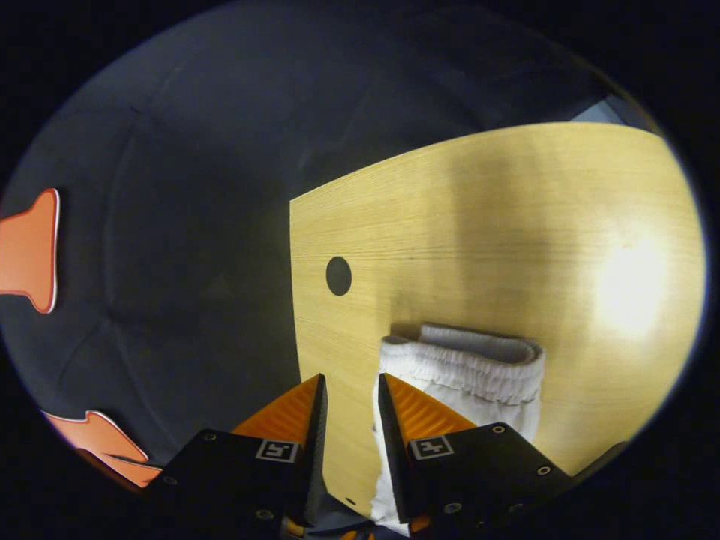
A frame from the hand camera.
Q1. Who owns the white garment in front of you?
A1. I can't tell who owns it from a photo.

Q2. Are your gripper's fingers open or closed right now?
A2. Partly open

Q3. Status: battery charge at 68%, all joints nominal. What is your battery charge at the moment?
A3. My battery charge is at 68%.

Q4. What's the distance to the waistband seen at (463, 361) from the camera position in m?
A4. About 0.168 metres.

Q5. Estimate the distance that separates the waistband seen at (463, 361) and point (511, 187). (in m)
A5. About 0.170 metres.

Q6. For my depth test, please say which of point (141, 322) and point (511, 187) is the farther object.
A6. Point (141, 322).

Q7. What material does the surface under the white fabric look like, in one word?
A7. Wood

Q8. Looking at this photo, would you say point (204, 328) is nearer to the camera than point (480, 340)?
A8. Nope.

